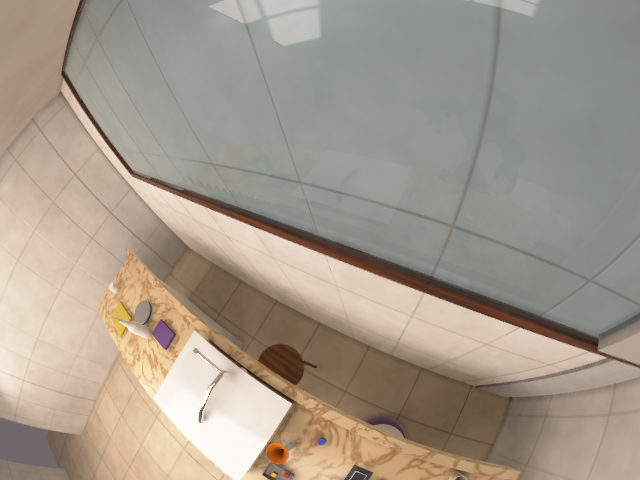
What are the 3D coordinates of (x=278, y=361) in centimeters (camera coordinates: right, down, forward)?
(-29.4, 86.2, 158.6)

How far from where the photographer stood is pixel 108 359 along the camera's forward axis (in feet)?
6.94

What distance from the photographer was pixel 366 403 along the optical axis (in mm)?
1682

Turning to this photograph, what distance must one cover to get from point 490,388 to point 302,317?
176.1cm

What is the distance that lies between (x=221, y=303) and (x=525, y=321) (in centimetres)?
261.7

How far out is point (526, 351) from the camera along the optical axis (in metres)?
0.64

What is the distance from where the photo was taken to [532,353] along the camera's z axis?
624 millimetres

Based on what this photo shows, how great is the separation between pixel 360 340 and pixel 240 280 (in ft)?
4.71

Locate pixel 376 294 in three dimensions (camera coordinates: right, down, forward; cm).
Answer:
(21.4, 20.6, 90.0)

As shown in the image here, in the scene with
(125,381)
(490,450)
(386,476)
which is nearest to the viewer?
(386,476)

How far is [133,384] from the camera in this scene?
202.1 centimetres

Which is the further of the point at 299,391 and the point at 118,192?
the point at 118,192

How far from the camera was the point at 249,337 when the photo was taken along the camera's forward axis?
7.223ft

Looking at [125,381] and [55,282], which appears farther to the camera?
[125,381]

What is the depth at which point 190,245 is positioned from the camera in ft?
9.09

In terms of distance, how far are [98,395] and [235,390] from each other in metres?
3.17

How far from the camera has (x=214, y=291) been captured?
257.3 centimetres

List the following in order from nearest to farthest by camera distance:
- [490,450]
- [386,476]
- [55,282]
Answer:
[386,476], [490,450], [55,282]

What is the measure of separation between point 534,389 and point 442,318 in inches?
42.17

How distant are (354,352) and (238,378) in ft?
3.89

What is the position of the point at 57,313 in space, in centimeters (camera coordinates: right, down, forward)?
(-281.5, 78.8, 146.3)

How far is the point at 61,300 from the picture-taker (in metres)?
1.51

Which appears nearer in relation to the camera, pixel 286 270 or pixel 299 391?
pixel 299 391
